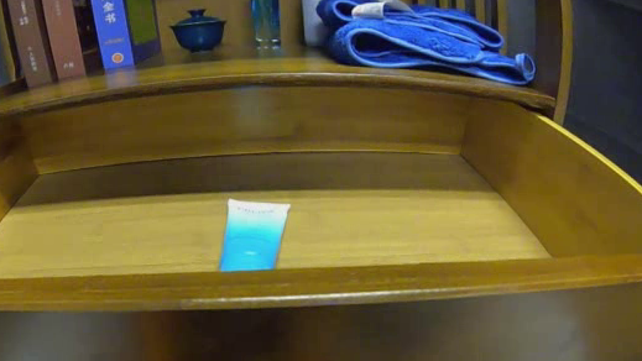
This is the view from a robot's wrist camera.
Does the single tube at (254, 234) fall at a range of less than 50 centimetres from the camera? yep
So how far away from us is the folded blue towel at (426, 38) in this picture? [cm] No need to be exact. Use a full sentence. The camera is separated from the folded blue towel at (426, 38) by 31 centimetres.
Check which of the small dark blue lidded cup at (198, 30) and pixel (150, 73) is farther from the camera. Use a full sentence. Depth comparison of the small dark blue lidded cup at (198, 30) and pixel (150, 73): the farther is the small dark blue lidded cup at (198, 30).
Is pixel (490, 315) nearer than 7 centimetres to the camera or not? nope
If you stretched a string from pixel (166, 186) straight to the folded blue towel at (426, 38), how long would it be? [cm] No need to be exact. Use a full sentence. The folded blue towel at (426, 38) lies at a distance from pixel (166, 186) of about 27 centimetres.
